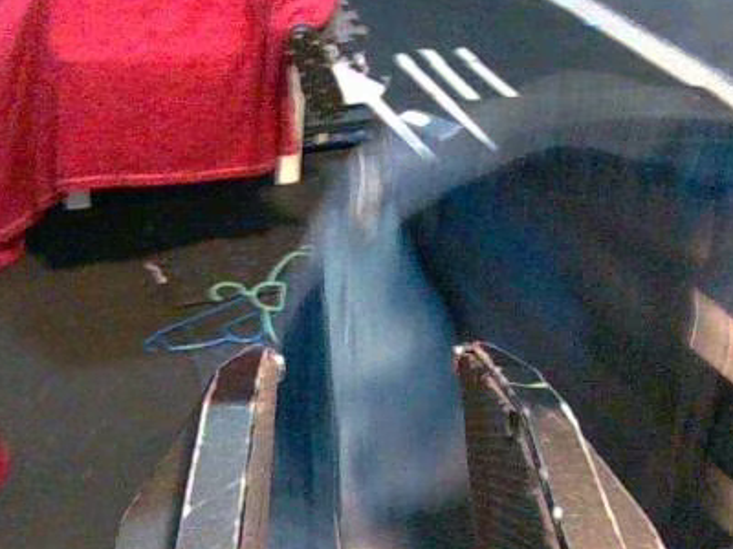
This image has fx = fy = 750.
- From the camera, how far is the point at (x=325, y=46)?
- About 118.1 centimetres
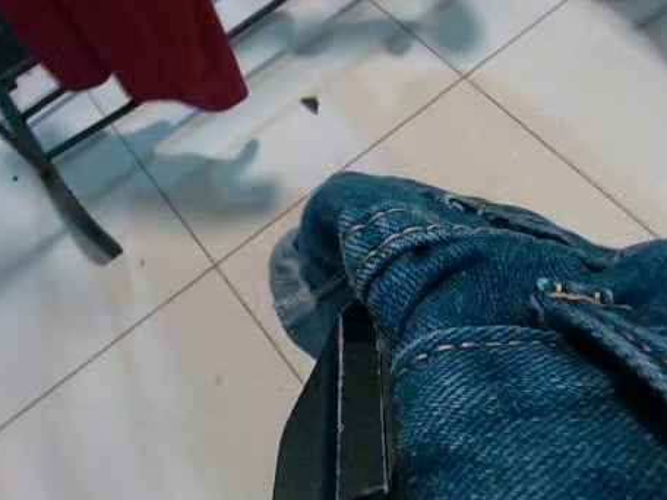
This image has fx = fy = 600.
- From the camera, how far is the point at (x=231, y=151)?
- About 104.0 centimetres
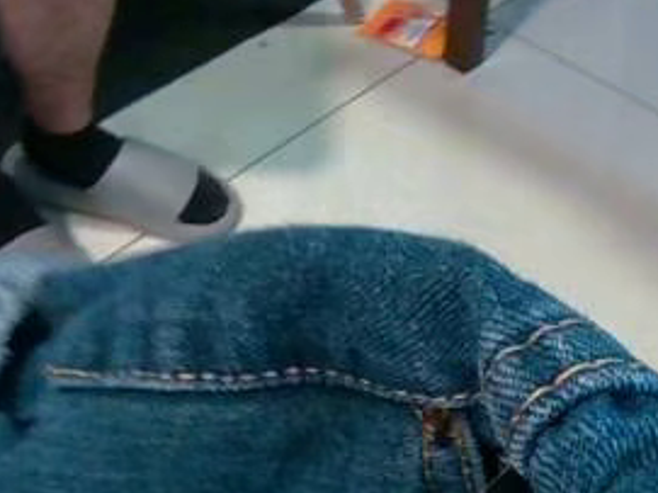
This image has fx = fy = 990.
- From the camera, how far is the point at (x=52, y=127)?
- About 107.2 centimetres
